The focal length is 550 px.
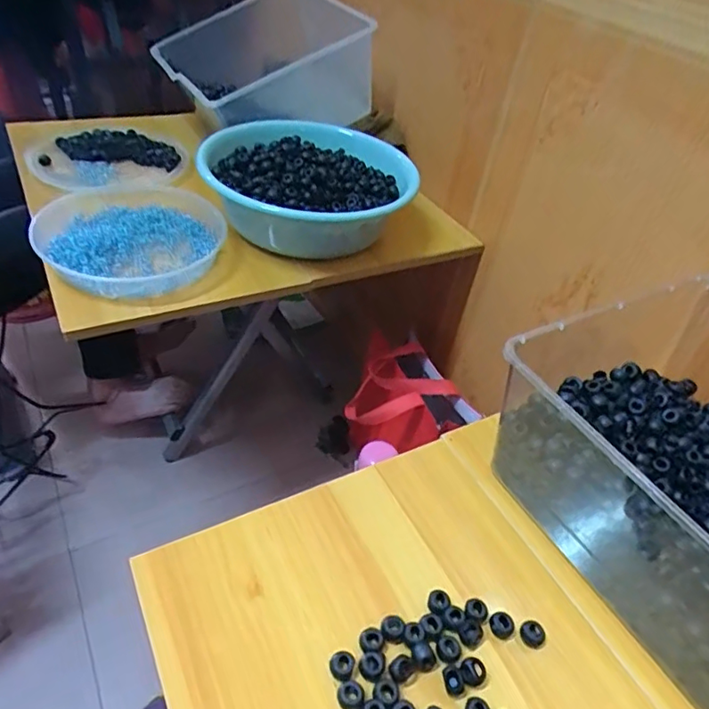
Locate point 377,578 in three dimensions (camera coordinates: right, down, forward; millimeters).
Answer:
(18, 173, 423)

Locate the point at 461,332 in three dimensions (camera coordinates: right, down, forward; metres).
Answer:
(0.187, -0.038, 0.954)

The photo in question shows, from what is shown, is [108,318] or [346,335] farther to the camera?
[346,335]

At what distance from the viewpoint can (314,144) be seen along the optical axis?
0.781 metres

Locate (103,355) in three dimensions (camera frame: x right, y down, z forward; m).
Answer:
(-0.506, 0.003, 1.105)

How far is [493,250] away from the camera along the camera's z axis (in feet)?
2.743

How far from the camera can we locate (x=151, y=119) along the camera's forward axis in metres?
0.997

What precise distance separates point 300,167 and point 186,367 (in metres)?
0.582

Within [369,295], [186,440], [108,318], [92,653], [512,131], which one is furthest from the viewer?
[369,295]

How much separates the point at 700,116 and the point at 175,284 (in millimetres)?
588

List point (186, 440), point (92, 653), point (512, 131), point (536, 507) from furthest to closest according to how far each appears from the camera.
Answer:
1. point (186, 440)
2. point (92, 653)
3. point (512, 131)
4. point (536, 507)

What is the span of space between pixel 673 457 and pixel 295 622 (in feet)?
1.174

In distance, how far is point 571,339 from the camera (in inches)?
28.46

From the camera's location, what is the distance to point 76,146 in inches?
35.42

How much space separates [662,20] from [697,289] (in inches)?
11.69

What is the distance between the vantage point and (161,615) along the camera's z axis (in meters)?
0.393

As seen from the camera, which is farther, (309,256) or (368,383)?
(368,383)

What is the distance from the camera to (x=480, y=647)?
0.399 meters

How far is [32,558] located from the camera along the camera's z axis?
2.910 ft

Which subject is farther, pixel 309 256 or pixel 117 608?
pixel 117 608

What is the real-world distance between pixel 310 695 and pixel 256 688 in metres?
0.036

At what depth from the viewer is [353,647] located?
386 millimetres

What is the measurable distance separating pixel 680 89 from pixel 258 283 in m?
0.502
